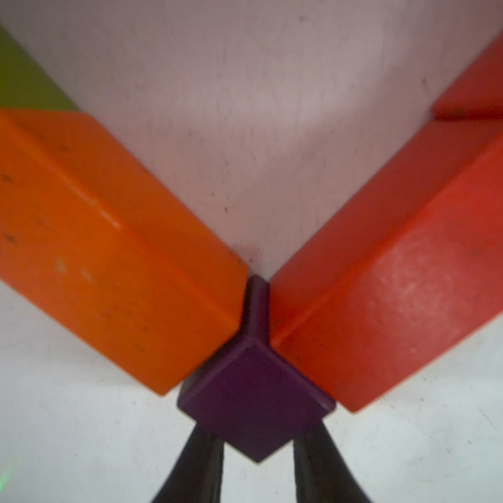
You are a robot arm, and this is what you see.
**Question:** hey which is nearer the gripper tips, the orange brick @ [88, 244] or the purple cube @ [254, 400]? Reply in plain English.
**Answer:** Looks like the purple cube.

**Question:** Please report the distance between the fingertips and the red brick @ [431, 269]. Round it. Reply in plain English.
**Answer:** Approximately 7 centimeters.

